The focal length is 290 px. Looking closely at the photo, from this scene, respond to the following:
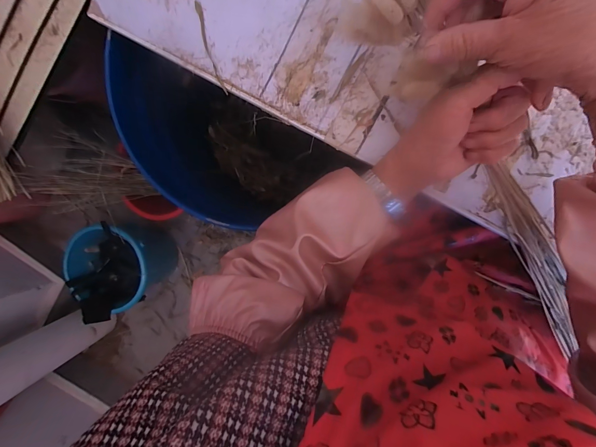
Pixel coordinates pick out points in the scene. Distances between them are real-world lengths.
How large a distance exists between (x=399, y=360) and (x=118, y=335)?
3.363 feet

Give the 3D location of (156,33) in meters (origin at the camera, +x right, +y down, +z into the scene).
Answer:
(-0.163, -0.219, 0.338)

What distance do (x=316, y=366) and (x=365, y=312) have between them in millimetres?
68

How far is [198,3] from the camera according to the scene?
326 millimetres

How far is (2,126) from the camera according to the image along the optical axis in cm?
44.2

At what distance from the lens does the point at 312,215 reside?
0.28m

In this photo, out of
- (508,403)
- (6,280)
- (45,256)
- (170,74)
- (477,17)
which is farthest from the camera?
(45,256)

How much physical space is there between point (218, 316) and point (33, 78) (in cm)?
46.8

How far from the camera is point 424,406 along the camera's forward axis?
0.487 ft

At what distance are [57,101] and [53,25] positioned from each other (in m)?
0.34

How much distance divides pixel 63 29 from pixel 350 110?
43.2 centimetres

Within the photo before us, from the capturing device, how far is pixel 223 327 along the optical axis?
0.800 feet

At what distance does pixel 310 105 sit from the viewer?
0.32 metres

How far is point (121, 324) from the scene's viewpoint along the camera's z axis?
0.94 m

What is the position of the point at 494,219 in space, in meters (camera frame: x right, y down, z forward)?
(0.207, -0.004, 0.309)

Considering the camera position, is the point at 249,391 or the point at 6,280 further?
the point at 6,280

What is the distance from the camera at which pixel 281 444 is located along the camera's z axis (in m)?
0.15

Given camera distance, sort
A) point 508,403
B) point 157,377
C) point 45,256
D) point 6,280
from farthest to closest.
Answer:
1. point 45,256
2. point 6,280
3. point 157,377
4. point 508,403

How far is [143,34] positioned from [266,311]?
345 mm

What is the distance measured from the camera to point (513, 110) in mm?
234

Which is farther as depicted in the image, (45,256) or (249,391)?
(45,256)

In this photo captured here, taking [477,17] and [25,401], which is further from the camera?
[25,401]

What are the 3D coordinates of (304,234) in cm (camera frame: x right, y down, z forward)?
(0.6, 1.0, 26.9)
